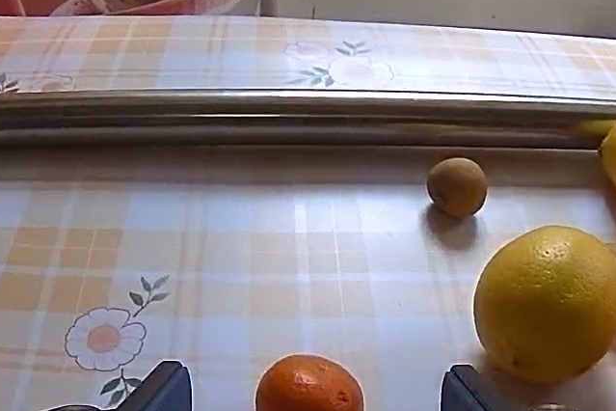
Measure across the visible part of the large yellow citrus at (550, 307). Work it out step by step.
True span ≈ 5.4 cm
Edges: (531, 230), (568, 377)
Span in the image = √((568 − 531)² + (377 − 230)²) = 152 px
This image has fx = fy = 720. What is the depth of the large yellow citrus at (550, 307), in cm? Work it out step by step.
Depth = focal length × true span ÷ span in the image = 720 × 5.4 ÷ 152 = 25.6 cm
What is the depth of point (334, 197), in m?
0.337
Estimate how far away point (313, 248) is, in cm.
31.0
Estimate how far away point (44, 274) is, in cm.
28.8
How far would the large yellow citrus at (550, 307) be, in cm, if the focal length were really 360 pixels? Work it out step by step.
Depth = focal length × true span ÷ span in the image = 360 × 5.4 ÷ 152 = 12.8 cm
